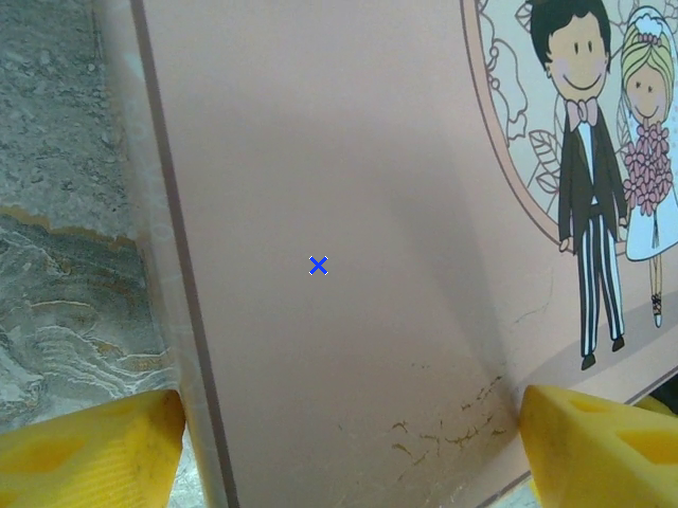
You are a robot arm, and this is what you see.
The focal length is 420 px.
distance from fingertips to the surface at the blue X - 4.1 centimeters
